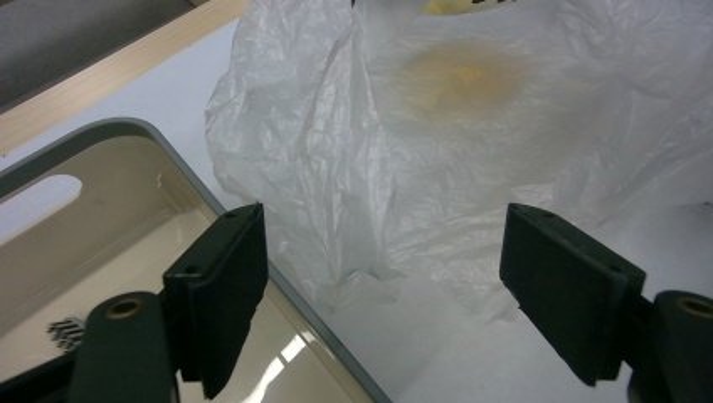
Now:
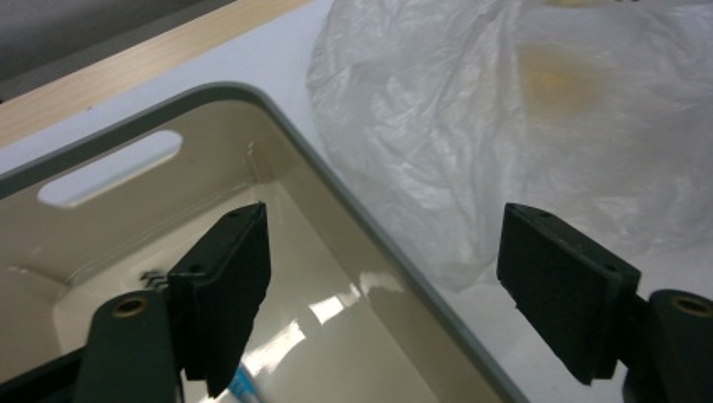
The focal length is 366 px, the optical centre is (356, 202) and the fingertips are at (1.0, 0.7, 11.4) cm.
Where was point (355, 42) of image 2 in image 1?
[257, 66]
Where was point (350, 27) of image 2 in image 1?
[253, 50]
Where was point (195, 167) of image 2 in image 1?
[104, 206]
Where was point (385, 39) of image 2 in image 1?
[286, 62]
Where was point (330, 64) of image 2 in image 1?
[231, 89]
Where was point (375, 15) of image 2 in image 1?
[278, 37]
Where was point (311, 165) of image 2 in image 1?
[199, 194]
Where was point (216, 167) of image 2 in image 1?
[128, 203]
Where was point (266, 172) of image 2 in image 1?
[184, 201]
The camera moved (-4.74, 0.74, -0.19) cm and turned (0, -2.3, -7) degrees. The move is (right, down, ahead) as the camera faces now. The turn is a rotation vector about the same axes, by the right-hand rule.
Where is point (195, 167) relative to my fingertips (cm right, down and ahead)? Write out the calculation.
Same point in image 1: (104, 206)
Lens distortion: small
Corrected for the turn = (104, 206) rotated by (0, 2.3, 7) degrees = (126, 177)
Shift in x = 126 − 195 = -69 px
Pixels from centre = 126 − 356 = -230 px
Depth = (focal length × move right − pixels from centre × move ahead) ÷ shift = (366 × (-4.74) − (-230) × (-0.19)) ÷ (-69) = (-1734.84 − 43.7) ÷ (-69) = -1778.54 ÷ (-69) = 25.8 cm
Right of the camera = (x − centre x) × depth ÷ focal length = (195 − 356) × 25.8 ÷ 366 = -11.3 cm
Down from the camera = (y − centre y) × depth ÷ focal length = (167 − 202) × 25.8 ÷ 366 = -2.5 cm
From the fingertips = (right, down, depth) − fingertips = (-11.3, -2.5, 25.8) − (1.0, 0.7, 11.4) = (-12.3, -3.2, 14.4) cm
Is that point where the fingertips would close? no
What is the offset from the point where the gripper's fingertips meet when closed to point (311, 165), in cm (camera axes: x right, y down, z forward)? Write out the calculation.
Same point in image 1: (199, 194)
Lens distortion: small
Corrected for the turn = (199, 194) rotated by (0, 2.3, 7) degrees = (218, 176)
Shift in x = 218 − 311 = -93 px
Pixels from centre = 218 − 356 = -138 px
Depth = (focal length × move right − pixels from centre × move ahead) ÷ shift = (366 × (-4.74) − (-138) × (-0.19)) ÷ (-93) = (-1734.84 − 26.22) ÷ (-93) = -1761.06 ÷ (-93) = 18.9 cm
Right of the camera = (x − centre x) × depth ÷ focal length = (311 − 356) × 18.9 ÷ 366 = -2.3 cm
Down from the camera = (y − centre y) × depth ÷ focal length = (165 − 202) × 18.9 ÷ 366 = -1.9 cm
From the fingertips = (right, down, depth) − fingertips = (-2.3, -1.9, 18.9) − (1.0, 0.7, 11.4) = (-3.3, -2.6, 7.5) cm
Is that point where the fingertips would close? no
